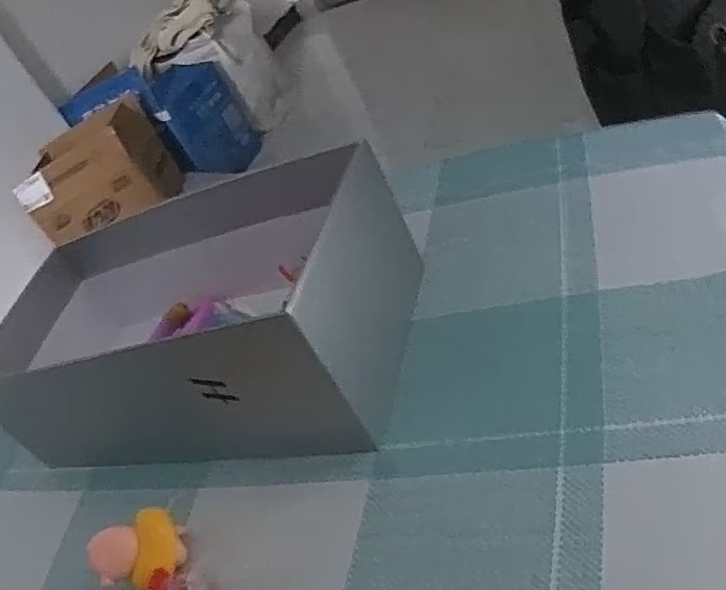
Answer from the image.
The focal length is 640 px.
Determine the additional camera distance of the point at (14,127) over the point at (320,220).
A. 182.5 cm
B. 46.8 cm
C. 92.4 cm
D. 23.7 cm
C.
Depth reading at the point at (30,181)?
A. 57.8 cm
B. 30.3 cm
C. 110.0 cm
C.
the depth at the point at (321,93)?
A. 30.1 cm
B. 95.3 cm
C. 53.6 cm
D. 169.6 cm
D.
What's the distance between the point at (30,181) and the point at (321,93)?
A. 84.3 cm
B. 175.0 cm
A.
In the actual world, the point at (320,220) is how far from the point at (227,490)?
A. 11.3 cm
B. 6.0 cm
A.
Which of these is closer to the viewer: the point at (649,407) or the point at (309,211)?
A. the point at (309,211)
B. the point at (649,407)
B.
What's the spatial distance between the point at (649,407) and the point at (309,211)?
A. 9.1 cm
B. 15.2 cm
B.
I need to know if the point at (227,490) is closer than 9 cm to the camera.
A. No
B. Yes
A.
